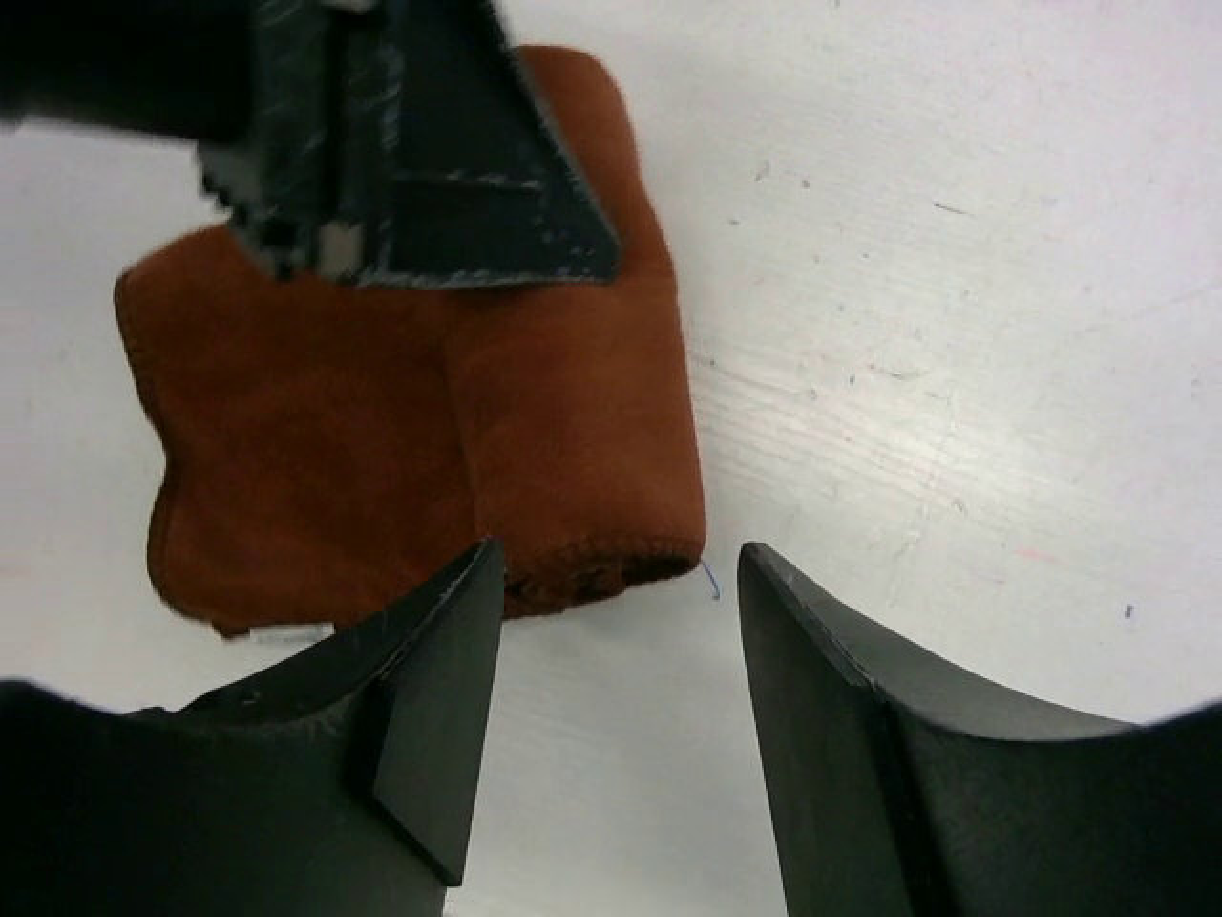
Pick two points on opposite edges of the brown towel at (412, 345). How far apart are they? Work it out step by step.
Physical span ~ 17.4 cm
Edge pixels: (135, 380), (677, 312)
Span in pixels = sqrt((677 - 135)**2 + (380 - 312)**2) = 546 px
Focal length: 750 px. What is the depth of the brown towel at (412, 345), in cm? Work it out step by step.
Depth = focal length * physical span / span in pixels = 750 * 17.4 / 546 = 23.9 cm
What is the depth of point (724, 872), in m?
0.24
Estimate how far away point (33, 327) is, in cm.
26.7
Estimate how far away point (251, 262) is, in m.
0.23
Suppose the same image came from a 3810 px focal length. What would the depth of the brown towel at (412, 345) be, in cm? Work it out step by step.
Depth = focal length * physical span / span in pixels = 3810 * 17.4 / 546 = 121.4 cm
